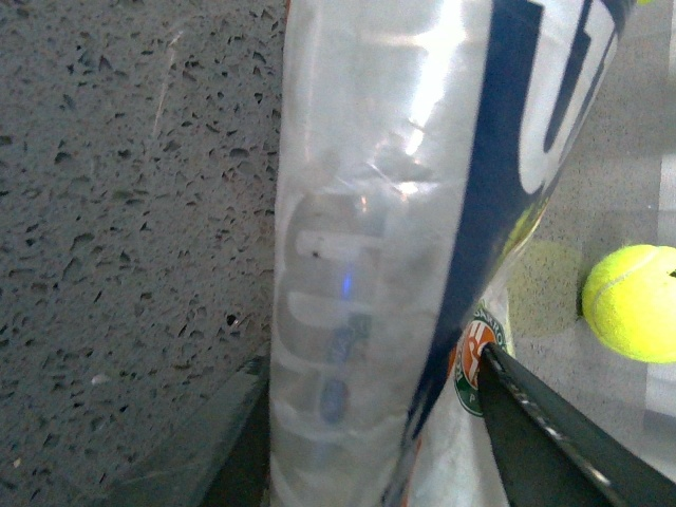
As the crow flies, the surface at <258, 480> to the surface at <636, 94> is 14.3 inches.
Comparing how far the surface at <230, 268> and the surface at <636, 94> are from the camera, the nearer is the surface at <230, 268>.
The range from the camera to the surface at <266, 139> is 4.1 inches.
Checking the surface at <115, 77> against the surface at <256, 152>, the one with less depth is the surface at <115, 77>.
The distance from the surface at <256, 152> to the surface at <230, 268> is 1.1 inches.
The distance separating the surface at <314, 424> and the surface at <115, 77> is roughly 3.1 inches.
